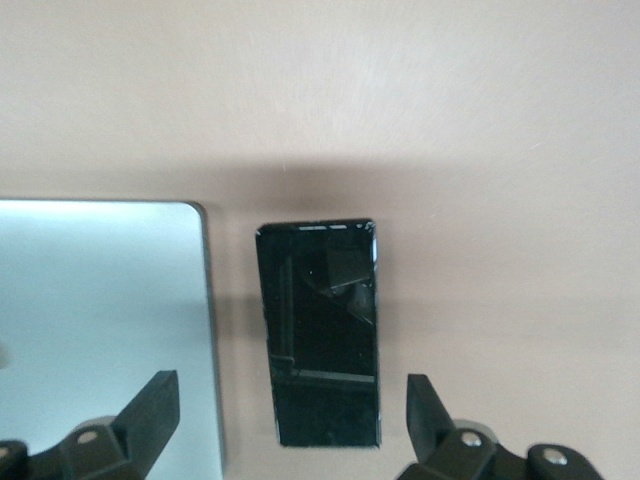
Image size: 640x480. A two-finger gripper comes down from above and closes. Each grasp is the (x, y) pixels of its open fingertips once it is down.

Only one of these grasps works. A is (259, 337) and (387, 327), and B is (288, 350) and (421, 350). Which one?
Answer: A

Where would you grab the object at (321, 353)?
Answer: [[254, 335], [393, 332]]

